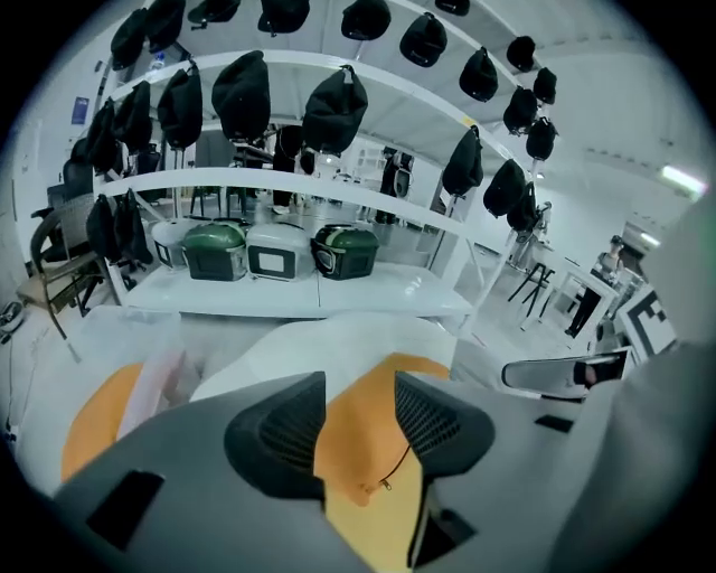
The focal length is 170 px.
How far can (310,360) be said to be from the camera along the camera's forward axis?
43.0 cm

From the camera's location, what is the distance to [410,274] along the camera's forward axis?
120.5 centimetres

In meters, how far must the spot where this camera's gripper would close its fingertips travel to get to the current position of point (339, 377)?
0.358

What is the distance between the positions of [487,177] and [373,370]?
1.360 metres

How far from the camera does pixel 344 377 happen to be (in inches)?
16.41

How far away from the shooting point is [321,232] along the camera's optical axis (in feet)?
3.058

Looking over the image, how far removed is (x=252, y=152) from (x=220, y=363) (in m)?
2.044

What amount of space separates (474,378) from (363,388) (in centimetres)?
36.6

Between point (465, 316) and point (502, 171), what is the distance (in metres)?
0.865

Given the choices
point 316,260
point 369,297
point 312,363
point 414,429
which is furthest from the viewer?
point 316,260

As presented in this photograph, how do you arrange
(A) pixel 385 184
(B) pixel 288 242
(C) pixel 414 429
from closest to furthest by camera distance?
1. (C) pixel 414 429
2. (B) pixel 288 242
3. (A) pixel 385 184

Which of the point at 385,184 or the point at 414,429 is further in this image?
the point at 385,184

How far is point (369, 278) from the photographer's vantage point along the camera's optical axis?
99.9cm

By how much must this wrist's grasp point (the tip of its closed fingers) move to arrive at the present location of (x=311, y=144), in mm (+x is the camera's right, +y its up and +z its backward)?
(-143, 445, -254)

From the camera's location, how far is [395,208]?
525mm

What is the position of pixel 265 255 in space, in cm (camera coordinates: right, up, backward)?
(-43.5, 15.6, -70.0)

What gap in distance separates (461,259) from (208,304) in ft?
5.462

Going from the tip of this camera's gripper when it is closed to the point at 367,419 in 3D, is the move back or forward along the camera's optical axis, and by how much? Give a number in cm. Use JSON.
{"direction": "forward", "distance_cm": 14.9}

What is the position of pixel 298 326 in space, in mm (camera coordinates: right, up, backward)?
(-202, -115, -514)

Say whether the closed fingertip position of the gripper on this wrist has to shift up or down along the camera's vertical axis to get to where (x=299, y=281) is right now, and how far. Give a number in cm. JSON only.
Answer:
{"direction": "up", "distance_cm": 9.6}

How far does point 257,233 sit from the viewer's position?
66.6cm

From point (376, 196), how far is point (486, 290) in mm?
889

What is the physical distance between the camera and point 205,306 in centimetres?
52.6

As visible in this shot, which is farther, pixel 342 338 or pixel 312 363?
pixel 342 338

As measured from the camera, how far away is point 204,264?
591mm

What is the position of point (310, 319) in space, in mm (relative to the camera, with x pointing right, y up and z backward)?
(-211, -122, -676)

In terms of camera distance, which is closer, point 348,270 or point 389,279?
point 348,270
